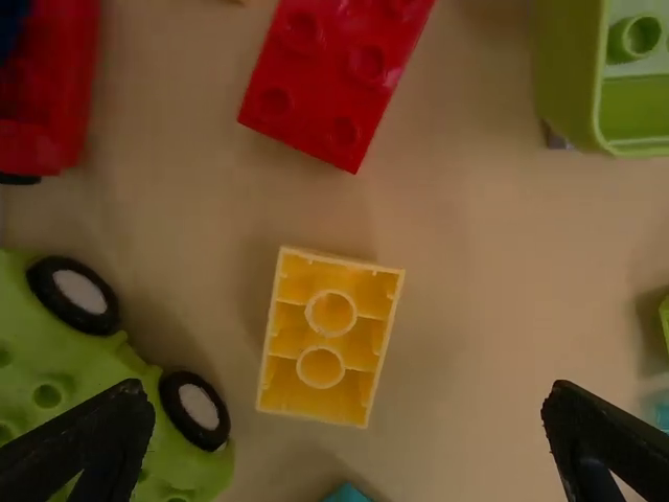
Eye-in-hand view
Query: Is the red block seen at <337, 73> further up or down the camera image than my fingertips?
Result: up
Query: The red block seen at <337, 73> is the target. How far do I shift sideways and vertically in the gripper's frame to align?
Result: 0.2 centimeters to the left; 6.9 centimeters up
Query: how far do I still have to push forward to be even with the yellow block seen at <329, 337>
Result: 2.0 centimeters
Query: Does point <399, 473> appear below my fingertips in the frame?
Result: yes
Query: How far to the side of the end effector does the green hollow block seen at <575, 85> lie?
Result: 5.0 centimeters to the right
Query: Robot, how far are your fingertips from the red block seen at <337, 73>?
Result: 7.7 centimeters
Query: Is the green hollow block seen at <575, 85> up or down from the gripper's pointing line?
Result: up
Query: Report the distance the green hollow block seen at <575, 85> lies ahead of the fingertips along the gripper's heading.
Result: 2.6 centimeters
